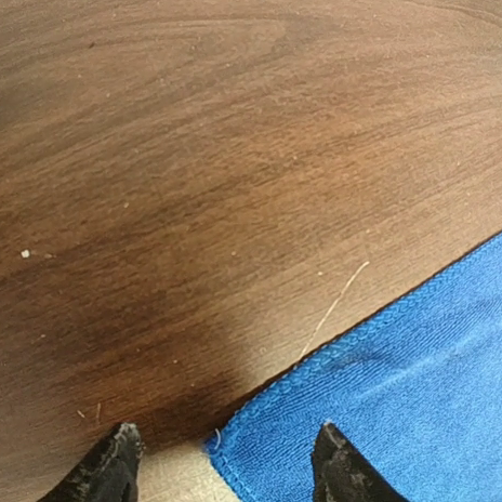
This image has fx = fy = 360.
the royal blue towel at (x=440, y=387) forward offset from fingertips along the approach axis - 3.8 cm.
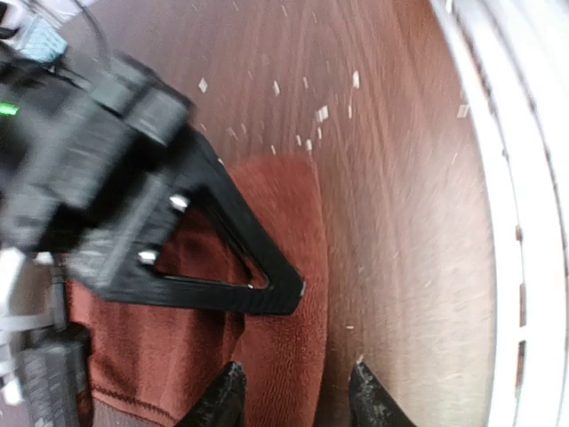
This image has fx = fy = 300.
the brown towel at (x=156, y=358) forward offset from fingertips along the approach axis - 4.5 cm.
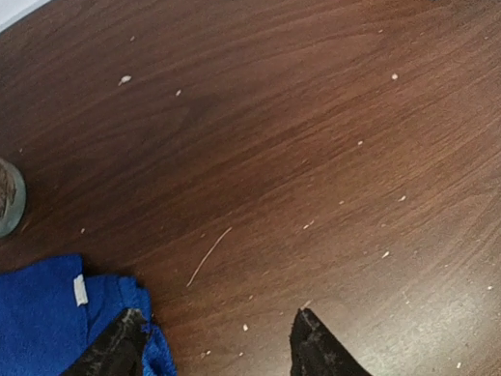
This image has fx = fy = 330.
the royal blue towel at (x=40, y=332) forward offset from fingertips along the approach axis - 6.6 cm.
